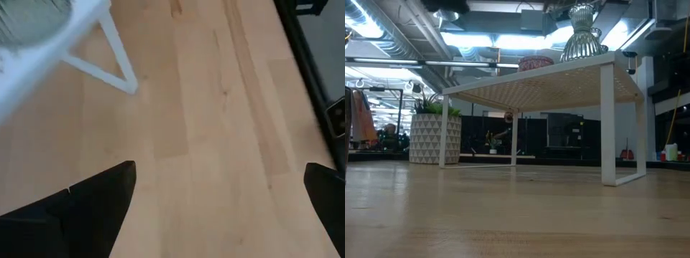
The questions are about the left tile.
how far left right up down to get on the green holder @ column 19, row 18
13.5 centimetres left; 7.5 centimetres up
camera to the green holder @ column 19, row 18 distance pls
16.1 centimetres
